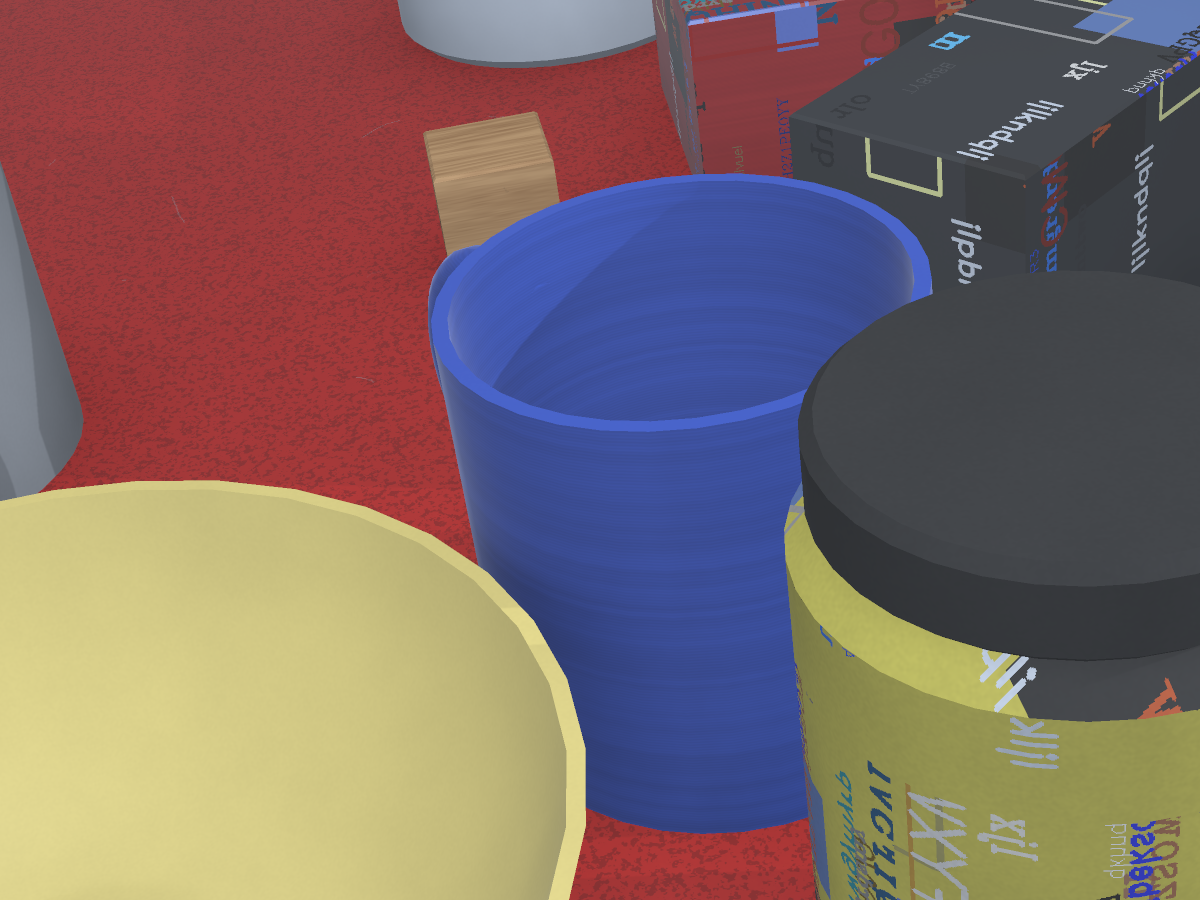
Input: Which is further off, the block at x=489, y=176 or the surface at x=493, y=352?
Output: the block at x=489, y=176
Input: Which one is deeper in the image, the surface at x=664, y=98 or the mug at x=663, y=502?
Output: the surface at x=664, y=98
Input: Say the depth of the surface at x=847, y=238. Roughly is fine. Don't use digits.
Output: fifteen inches
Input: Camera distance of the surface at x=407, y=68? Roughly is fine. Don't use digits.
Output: twenty-seven inches
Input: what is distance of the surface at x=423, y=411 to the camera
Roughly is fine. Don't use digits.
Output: twenty inches
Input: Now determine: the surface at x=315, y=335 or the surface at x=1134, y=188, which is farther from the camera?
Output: the surface at x=315, y=335
